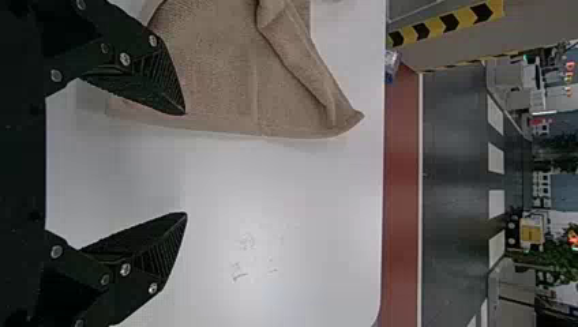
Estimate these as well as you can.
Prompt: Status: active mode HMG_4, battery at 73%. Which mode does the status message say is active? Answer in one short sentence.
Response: The active mode is HMG_4.

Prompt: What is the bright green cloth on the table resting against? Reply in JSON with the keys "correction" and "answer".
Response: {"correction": "The cloth is beige or brown, not bright green.", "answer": "It is resting on the white tabletop."}

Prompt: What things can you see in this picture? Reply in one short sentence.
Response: I can see two black gripper fingers, a cloth, a white table, striped hazard tape, a floor with coloured bands and some green plants.

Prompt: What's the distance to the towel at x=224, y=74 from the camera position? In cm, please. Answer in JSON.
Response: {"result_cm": 29}

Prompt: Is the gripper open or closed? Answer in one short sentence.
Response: The gripper is open, with its two fingers apart.

